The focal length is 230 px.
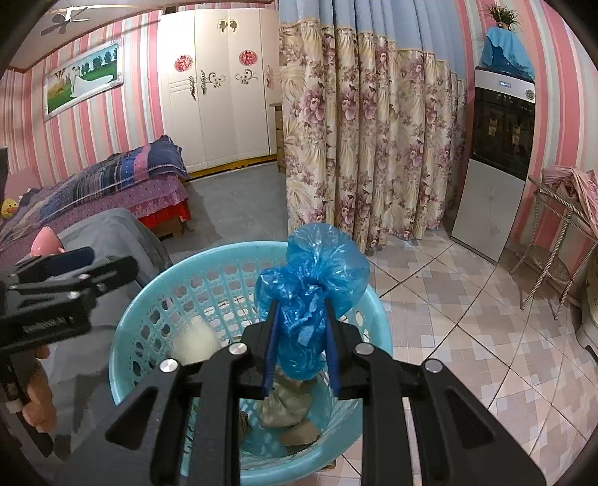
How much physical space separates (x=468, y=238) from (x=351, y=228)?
77.1cm

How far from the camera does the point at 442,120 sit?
77.9 cm

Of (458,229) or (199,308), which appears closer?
(199,308)

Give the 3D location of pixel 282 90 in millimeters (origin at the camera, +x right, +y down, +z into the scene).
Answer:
(-54, -488, 606)

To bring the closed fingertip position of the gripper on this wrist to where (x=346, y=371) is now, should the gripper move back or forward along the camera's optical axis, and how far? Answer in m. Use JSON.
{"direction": "back", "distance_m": 0.062}

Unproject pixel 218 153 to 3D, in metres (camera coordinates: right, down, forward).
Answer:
(-0.931, -1.057, 2.393)

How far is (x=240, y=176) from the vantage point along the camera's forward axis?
2308 mm

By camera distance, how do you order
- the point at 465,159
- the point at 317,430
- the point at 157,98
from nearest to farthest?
the point at 317,430 → the point at 465,159 → the point at 157,98

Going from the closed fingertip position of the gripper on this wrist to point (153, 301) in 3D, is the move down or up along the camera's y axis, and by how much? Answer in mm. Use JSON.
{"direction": "down", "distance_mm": 25}

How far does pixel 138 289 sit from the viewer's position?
268mm

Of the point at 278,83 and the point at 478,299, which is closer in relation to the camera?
the point at 478,299

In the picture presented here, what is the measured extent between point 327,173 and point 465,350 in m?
0.78

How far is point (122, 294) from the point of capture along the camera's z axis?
0.754 feet

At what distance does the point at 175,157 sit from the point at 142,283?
110.9 cm

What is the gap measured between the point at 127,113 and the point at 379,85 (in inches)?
119.80

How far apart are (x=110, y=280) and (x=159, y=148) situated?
1504 millimetres

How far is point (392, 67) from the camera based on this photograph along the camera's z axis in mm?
601

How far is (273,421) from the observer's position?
10.19 inches

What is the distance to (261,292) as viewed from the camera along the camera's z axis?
0.396 feet

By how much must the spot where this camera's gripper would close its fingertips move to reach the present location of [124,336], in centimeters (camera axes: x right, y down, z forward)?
(-16.5, 4.9, 2.7)

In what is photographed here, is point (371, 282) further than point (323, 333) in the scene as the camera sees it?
Yes

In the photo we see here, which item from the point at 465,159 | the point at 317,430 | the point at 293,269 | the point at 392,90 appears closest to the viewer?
the point at 293,269

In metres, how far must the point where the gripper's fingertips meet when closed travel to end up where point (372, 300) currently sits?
0.08

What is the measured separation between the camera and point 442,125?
792mm

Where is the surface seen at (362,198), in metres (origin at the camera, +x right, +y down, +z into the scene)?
(0.237, -0.178, 0.839)

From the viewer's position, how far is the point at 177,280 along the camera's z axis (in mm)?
238

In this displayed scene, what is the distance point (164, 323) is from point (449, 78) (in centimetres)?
128.9
